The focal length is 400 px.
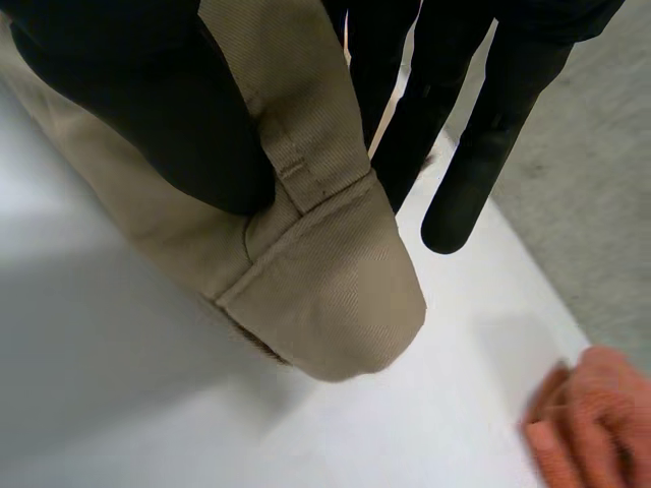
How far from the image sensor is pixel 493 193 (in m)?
0.618

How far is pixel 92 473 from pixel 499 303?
35.9 cm

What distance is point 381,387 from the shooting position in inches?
7.93

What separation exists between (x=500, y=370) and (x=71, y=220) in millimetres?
297

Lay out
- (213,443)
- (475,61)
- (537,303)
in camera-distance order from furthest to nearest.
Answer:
(475,61)
(537,303)
(213,443)

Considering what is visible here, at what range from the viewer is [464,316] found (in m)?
0.310

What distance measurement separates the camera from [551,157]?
56.6 cm

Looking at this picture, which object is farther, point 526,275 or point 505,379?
point 526,275

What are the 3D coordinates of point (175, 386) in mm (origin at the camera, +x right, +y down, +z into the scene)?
(-49, 49, 133)

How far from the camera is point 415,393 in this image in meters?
0.218

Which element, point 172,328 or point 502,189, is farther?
point 502,189

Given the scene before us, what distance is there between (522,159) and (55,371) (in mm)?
624

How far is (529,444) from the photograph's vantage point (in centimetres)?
26.7

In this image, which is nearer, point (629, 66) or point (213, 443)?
point (213, 443)

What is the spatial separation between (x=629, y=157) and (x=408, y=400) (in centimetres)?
50.6

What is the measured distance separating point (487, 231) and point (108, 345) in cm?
46.4

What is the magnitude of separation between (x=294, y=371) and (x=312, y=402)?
0.015 metres

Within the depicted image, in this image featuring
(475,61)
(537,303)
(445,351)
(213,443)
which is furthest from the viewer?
(475,61)

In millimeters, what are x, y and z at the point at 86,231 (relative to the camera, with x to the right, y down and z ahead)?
(-84, -3, 143)

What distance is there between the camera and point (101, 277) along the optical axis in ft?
0.450

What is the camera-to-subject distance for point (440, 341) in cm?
26.6

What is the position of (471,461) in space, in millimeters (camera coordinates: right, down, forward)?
(83, 122, 220)

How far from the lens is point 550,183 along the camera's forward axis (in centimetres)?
57.2
